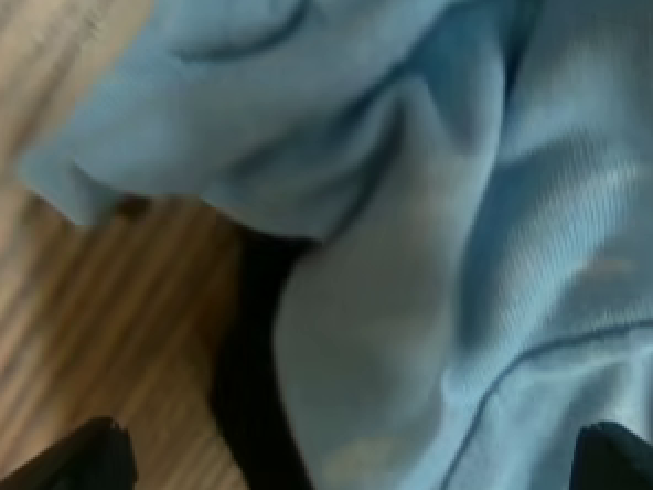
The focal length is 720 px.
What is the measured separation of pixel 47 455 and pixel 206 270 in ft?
0.16

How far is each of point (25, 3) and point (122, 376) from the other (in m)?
0.07

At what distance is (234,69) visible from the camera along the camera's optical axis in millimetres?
98

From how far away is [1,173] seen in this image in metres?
0.12

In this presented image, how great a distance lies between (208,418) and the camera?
0.439ft

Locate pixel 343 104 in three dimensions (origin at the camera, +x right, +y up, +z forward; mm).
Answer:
(2, 19, 98)

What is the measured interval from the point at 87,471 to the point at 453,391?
0.172 feet

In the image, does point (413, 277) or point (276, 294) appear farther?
point (276, 294)

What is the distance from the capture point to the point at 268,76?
9.7 centimetres

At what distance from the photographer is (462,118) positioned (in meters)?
0.10

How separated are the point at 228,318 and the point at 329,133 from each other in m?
0.04

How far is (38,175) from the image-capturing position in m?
0.11

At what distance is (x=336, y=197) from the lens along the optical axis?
0.339 feet

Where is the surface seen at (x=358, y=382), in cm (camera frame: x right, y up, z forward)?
(0.5, -2.0, 10.7)

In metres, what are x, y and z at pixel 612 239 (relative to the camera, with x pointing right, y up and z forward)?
(0.039, 0.001, 0.095)

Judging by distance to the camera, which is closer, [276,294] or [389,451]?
[389,451]

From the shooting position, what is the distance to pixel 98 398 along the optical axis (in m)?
0.13

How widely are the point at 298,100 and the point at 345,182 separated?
13mm

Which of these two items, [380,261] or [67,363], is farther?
[67,363]

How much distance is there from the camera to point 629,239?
94 mm

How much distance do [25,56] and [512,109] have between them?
0.08 meters
